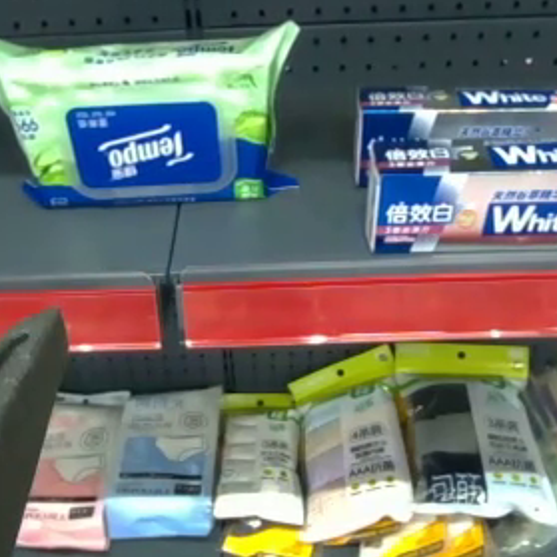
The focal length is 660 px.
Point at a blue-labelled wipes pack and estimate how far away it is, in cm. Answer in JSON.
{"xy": [136, 114], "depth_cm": 40.2}
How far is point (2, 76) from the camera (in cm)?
39.0
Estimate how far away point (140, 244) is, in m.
0.417
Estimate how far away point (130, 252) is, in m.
0.411
